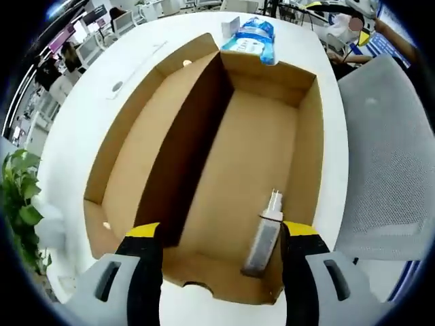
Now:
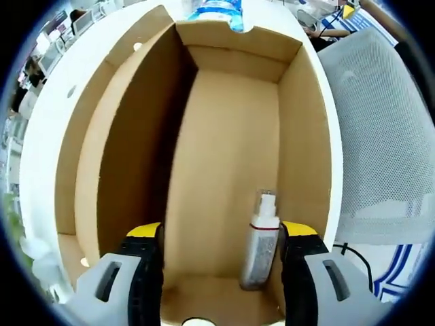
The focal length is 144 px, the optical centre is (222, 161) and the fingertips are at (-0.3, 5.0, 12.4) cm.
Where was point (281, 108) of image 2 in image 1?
[297, 128]
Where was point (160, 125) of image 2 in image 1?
[200, 131]
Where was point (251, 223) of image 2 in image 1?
[260, 214]
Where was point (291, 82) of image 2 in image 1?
[305, 108]
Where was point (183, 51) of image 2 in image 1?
[223, 73]
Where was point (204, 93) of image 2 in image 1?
[237, 110]
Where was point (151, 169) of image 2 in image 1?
[188, 164]
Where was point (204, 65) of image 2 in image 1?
[239, 86]
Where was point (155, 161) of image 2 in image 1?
[192, 159]
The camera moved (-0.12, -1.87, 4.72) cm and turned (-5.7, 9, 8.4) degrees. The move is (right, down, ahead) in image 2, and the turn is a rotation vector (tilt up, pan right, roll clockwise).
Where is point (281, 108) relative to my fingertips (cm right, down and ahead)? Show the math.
Match in image 1: (297, 128)
Lens distortion: too large to triangulate
Depth ≈ 17.7 cm
Right of the camera ≈ 8.0 cm
Down from the camera ≈ -7.3 cm
From the fingertips = (right, down, depth) - fingertips = (8.0, -7.3, 17.7) - (-0.3, 5.0, 12.4) = (8.3, -12.3, 5.3) cm
Would closing now pinch that exact spot? no
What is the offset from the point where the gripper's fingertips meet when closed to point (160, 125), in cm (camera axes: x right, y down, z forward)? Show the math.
Match in image 1: (200, 131)
Lens distortion: too large to triangulate
Depth ≈ 14.4 cm
Right of the camera ≈ -6.9 cm
Down from the camera ≈ -3.9 cm
From the fingertips = (right, down, depth) - fingertips = (-6.9, -3.9, 14.4) - (-0.3, 5.0, 12.4) = (-6.6, -8.9, 2.0) cm
Would closing now pinch that exact spot? no
